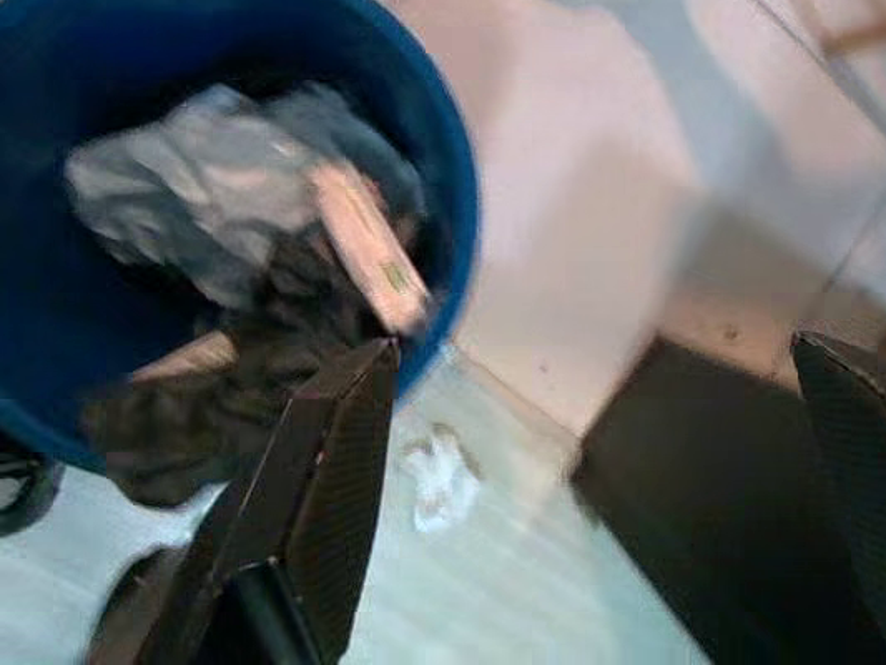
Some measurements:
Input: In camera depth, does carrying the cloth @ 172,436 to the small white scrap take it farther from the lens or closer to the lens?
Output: Farther.
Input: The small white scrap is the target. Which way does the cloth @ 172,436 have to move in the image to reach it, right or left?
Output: Right.
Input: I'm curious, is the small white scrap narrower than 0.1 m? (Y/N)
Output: Y.
